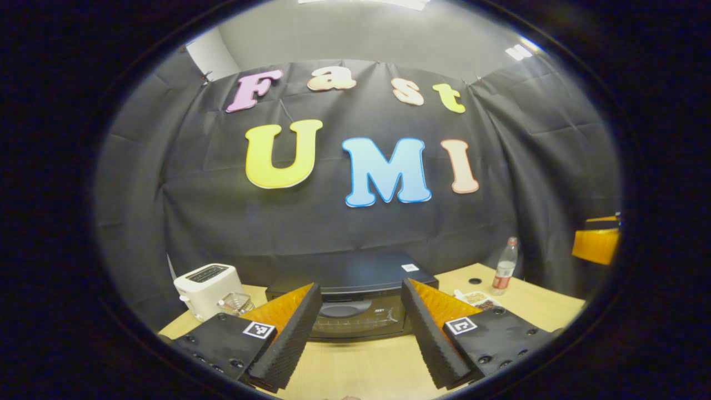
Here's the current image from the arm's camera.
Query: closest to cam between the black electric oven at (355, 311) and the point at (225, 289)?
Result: The black electric oven at (355, 311), by the look of it.
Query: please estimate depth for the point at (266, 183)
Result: Somewhere near 0.649 m.
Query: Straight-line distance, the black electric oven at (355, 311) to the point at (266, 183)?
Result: That's roughly 0.610 m.
